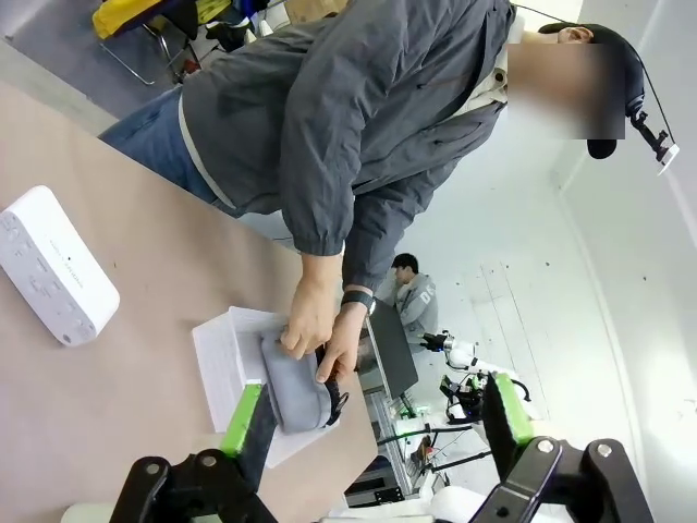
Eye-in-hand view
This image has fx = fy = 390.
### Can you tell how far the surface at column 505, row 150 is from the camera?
3367 mm.

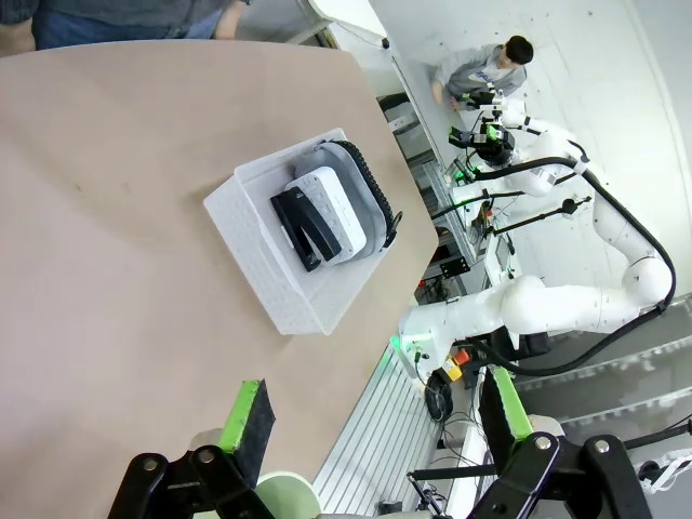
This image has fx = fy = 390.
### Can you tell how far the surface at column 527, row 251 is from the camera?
3600 mm.

